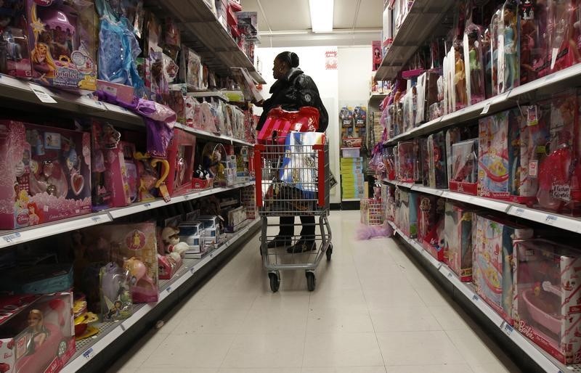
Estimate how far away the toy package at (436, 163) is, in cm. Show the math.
Opposite edges: (437, 132), (437, 188)
Real span ≈ 38.4 cm
Span in the image = 188 - 132 = 56 px
Focal length ≈ 330 px
Distance = focal length · real span / span in the image = 330 · 38.4 / 56 = 226.3 cm
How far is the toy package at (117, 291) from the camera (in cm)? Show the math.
Opposite edges: (113, 261), (115, 320)
Real span ≈ 25.4 cm
Span in the image = √((115 - 113)² + (320 - 261)²) = 59 px
Distance = focal length · real span / span in the image = 330 · 25.4 / 59 = 142.1 cm
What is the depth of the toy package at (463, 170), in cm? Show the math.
Opposite edges: (467, 139), (465, 193)
Real span ≈ 29.6 cm
Span in the image = √((467 - 465)² + (193 - 139)²) = 54 px
Distance = focal length · real span / span in the image = 330 · 29.6 / 54 = 180.9 cm
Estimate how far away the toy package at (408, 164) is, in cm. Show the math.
Opposite edges: (408, 140), (408, 182)
Real span ≈ 38.4 cm
Span in the image = 182 - 140 = 42 px
Distance = focal length · real span / span in the image = 330 · 38.4 / 42 = 301.7 cm
